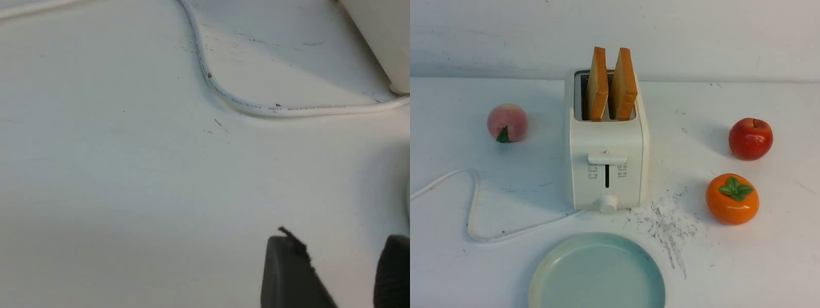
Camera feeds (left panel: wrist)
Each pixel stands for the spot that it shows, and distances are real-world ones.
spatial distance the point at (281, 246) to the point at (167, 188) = 163 millimeters
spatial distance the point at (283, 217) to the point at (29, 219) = 146 millimeters
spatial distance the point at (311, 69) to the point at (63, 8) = 215 millimeters
